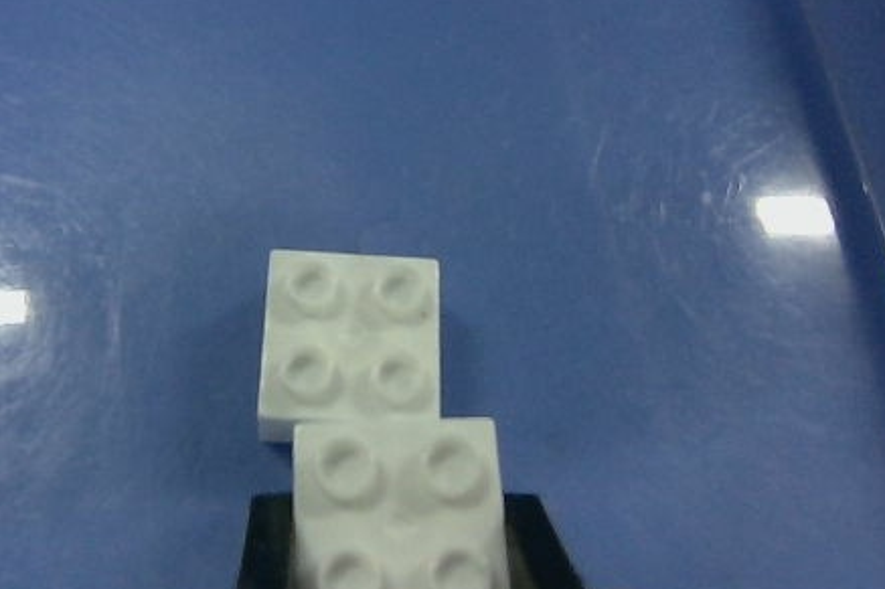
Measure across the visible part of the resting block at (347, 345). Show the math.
Real size ≈ 3.1 cm
Edges: (262, 345), (438, 345)
Apparent size = 438 − 262 = 176 px
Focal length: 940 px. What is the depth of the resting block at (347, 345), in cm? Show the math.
Distance from the camera = focal length × real size ÷ apparent size = 940 × 3.1 ÷ 176 = 16.6 cm
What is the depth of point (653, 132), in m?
0.213
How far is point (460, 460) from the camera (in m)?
0.143
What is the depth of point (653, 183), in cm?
20.7
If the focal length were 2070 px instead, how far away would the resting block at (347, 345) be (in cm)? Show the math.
Distance from the camera = focal length × real size ÷ apparent size = 2070 × 3.1 ÷ 176 = 36.5 cm
